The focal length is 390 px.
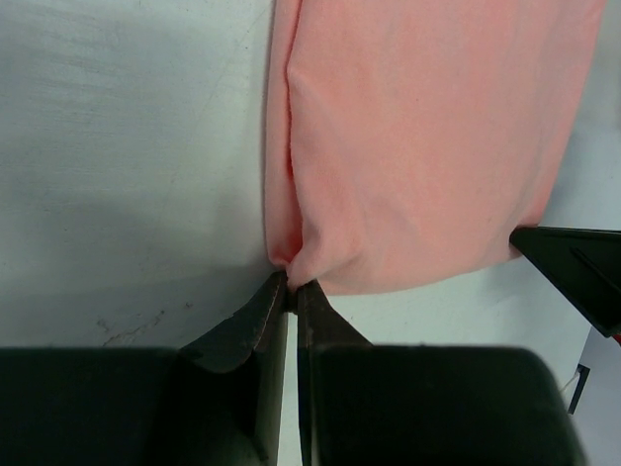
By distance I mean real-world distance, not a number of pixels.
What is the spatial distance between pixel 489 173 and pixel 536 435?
8.46 inches

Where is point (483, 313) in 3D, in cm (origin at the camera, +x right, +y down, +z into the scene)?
(13.5, 6.3, 30.2)

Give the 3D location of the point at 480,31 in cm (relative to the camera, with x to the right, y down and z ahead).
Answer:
(7.9, -9.4, 17.9)

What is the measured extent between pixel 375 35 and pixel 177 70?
0.243 feet

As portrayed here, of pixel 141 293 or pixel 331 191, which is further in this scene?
pixel 331 191

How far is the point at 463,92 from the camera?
185mm

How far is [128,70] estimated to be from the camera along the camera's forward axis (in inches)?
3.82

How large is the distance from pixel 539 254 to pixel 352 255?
0.529 ft

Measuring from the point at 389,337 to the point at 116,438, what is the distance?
0.199 meters

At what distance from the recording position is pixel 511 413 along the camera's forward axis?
30 mm

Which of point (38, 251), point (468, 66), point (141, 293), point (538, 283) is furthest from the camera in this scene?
point (538, 283)

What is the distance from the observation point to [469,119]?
0.194m

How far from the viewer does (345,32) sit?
5.11 inches

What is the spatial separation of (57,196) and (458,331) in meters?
0.265

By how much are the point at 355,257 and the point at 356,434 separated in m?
0.127

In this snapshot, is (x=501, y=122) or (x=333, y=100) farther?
(x=501, y=122)

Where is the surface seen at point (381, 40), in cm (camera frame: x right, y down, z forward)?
(2.6, -7.1, 14.2)

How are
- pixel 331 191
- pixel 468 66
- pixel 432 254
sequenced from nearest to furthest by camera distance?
pixel 331 191, pixel 468 66, pixel 432 254

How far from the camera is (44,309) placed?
0.099m

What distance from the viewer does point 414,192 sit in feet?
0.594

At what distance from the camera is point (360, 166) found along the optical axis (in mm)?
153

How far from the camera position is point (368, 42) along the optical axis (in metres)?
0.138

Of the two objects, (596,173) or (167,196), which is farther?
(596,173)
